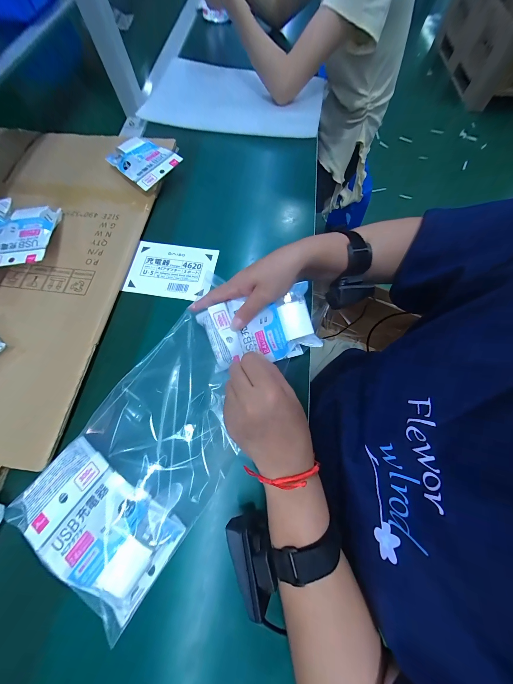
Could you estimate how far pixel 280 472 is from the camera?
0.203 metres

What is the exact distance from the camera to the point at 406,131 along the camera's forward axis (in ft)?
4.436

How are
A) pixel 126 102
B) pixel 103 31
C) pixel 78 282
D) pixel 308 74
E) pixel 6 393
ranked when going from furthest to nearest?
1. pixel 308 74
2. pixel 126 102
3. pixel 103 31
4. pixel 78 282
5. pixel 6 393

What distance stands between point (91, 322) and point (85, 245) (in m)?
0.143

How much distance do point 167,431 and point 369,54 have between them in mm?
827

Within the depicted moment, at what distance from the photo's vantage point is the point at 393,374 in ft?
0.801

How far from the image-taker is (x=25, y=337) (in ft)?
1.056

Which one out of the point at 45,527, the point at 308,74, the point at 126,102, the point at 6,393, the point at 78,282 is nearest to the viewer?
the point at 45,527

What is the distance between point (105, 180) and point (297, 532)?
25.16 inches

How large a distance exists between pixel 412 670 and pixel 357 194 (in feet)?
3.317

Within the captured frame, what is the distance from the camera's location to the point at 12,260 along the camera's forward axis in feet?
1.089

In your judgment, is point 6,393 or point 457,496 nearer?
point 457,496

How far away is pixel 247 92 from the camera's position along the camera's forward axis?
541mm

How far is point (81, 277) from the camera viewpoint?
35.3 centimetres

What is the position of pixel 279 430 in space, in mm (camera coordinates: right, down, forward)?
(20, 79, 194)

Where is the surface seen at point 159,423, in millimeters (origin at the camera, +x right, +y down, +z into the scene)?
(-122, 103, 276)

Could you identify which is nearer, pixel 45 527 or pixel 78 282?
pixel 45 527

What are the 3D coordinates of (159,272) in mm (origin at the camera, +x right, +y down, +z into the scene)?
(-167, -120, 376)

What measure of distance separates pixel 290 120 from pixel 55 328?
652 mm

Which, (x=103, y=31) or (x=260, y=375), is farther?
(x=103, y=31)

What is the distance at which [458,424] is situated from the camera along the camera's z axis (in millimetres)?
167

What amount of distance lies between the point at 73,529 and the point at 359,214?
114.2 centimetres

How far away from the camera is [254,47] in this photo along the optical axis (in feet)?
1.659
